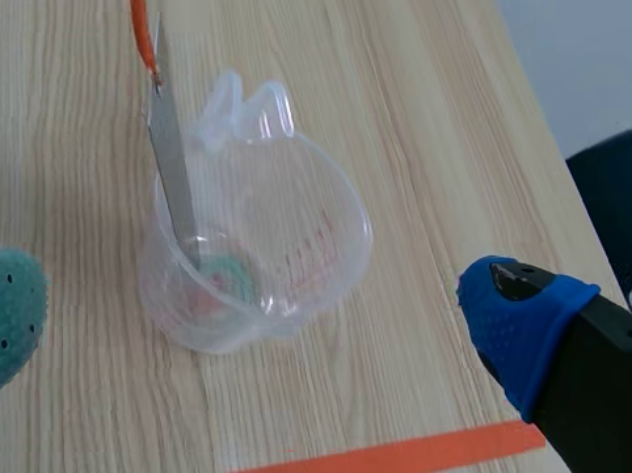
Which is the more distant of the spot at pixel (571,359) and the spot at pixel (57,248)?

Of the spot at pixel (571,359) and the spot at pixel (57,248), the camera is farther from the spot at pixel (57,248).

Compare the depth of the spot at pixel (438,431) and the spot at pixel (109,423). Which is farther?

Between the spot at pixel (109,423) and the spot at pixel (438,431), the one that lies farther from the camera is the spot at pixel (438,431).

What depth would a depth sensor at the camera report for the spot at pixel (296,199)? Roughly is fine.

The spot at pixel (296,199) has a depth from the camera of 25 cm.

What's the camera's distance to the spot at pixel (119,397)? Roughly is fine.

From the look of it, the spot at pixel (119,397) is 23 cm from the camera.

